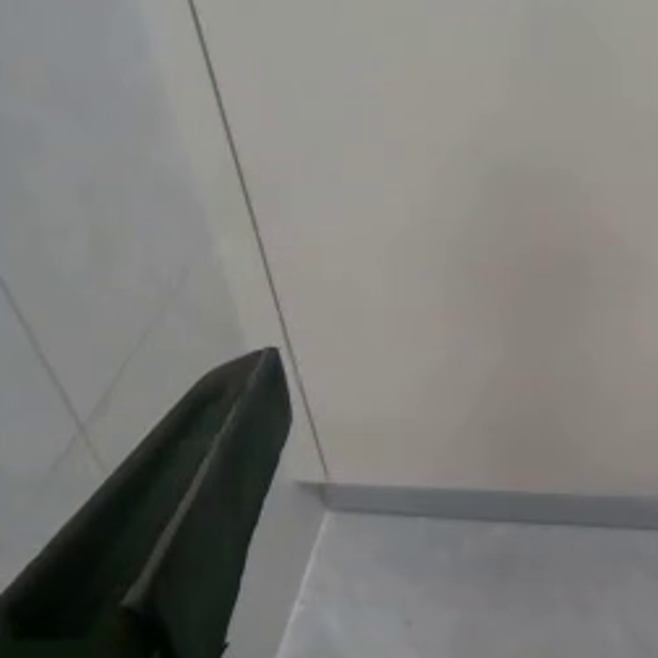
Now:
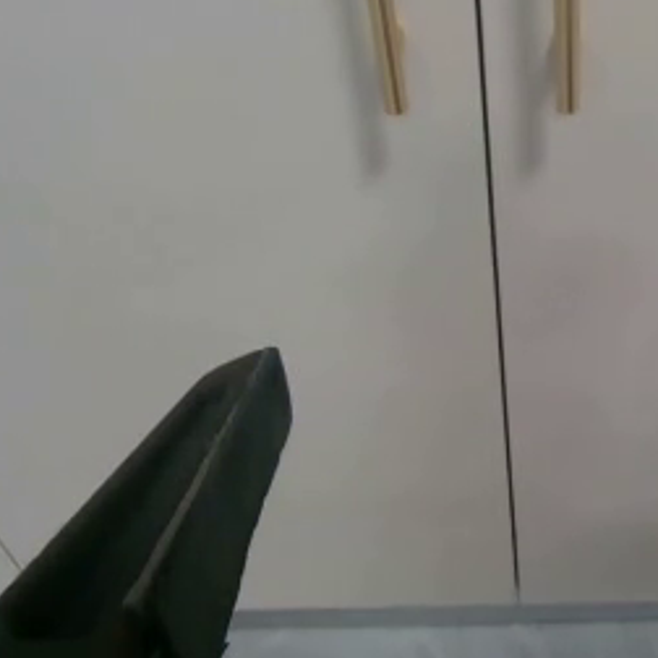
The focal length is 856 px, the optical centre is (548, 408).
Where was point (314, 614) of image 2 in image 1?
[542, 513]
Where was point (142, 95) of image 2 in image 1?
[585, 18]
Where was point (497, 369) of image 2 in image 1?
out of view
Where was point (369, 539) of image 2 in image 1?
[639, 427]
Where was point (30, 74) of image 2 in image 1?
out of view
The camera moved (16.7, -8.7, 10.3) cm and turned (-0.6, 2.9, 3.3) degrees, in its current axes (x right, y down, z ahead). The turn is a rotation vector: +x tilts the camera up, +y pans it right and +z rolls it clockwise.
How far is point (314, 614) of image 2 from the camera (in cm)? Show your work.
Same point in image 1: (542, 513)
Lens distortion: small
Corrected for the turn = (542, 513) rotated by (0.6, -2.9, -3.3) degrees = (504, 505)
Disparity in x = 504 - 314 = 190 px
Pixels from centre = 504 - 548 = -44 px
Depth = (focal length · move right - pixels from centre · move ahead) / disparity = (856 · 16.7 - (-44) · 10.3) / 190 = (14295.2 - (-453.2)) / 190 = 14748.4 / 190 = 77.6 cm
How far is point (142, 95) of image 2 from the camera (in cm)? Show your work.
Same point in image 1: (585, 18)
Lens distortion: small
Corrected for the turn = (585, 18) rotated by (0.6, -2.9, -3.3) degrees = (519, 7)
Disparity in x = 519 - 142 = 377 px
Pixels from centre = 519 - 548 = -29 px
Depth = (focal length · move right - pixels from centre · move ahead) / disparity = (856 · 16.7 - (-29) · 10.3) / 377 = (14295.2 - (-298.7)) / 377 = 14593.9 / 377 = 38.7 cm
